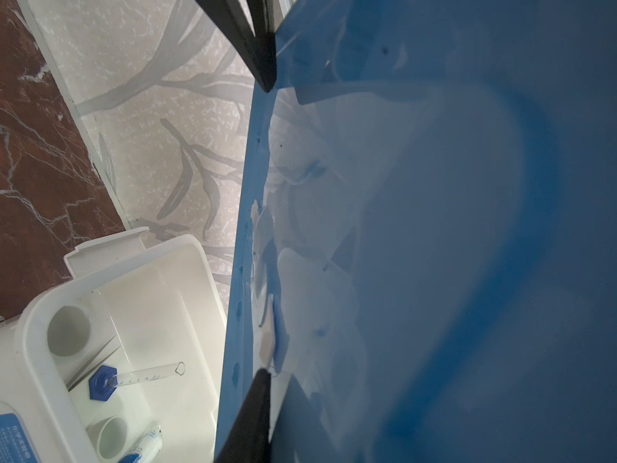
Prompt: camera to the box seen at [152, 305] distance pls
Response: 375 millimeters

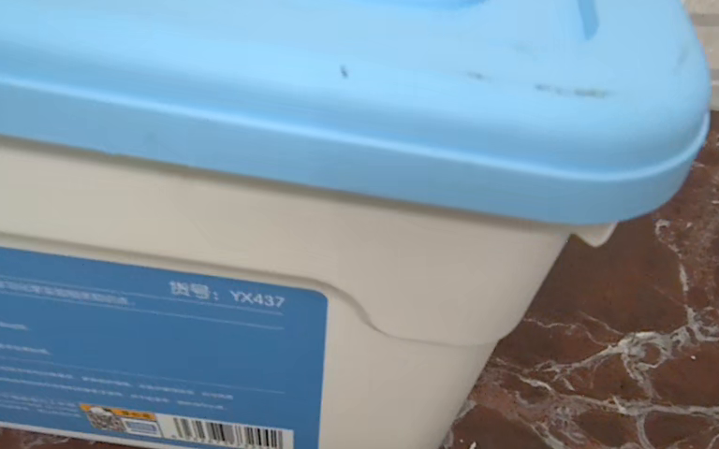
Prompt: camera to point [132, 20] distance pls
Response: 121 millimeters

